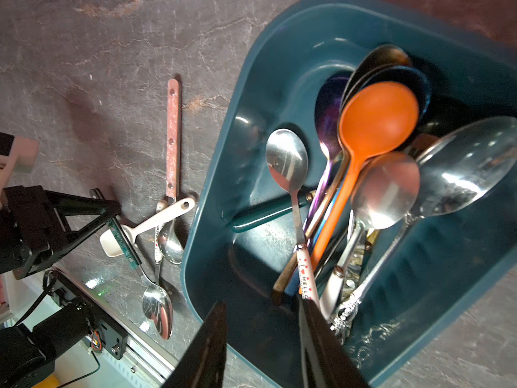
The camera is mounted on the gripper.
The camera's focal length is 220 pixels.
Input: Alignment to the orange spoon @ x=380, y=113, two components please: lateral and vertical. No need to be exact.
Output: Approximately 66 millimetres to the right and 68 millimetres up.
Input: How big is the gap between the gripper tips and the metal spoon @ x=464, y=167? No need to be exact.
Output: The metal spoon @ x=464, y=167 is 127 millimetres away.
Input: Along the gripper's forward direction, how far do the fingertips have left to the orange spoon @ x=380, y=113? No need to be exact.
Output: Estimated 67 millimetres.
